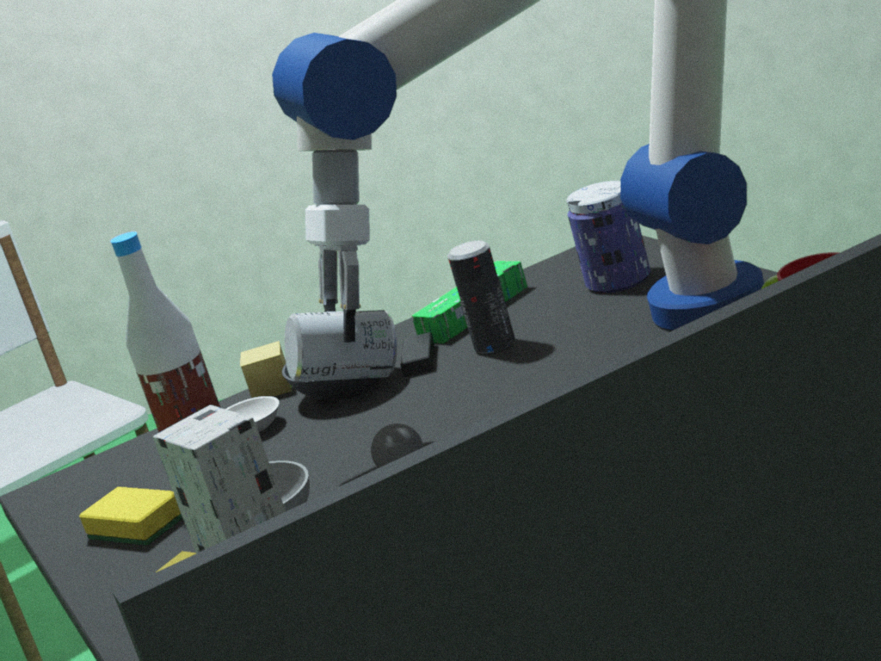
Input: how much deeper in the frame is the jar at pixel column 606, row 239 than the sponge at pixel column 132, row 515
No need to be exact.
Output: 0.3m
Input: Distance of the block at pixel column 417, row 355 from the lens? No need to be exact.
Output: 2.0m
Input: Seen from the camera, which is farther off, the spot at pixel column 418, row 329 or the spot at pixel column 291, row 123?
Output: the spot at pixel column 291, row 123
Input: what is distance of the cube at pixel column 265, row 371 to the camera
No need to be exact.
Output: 2.0m
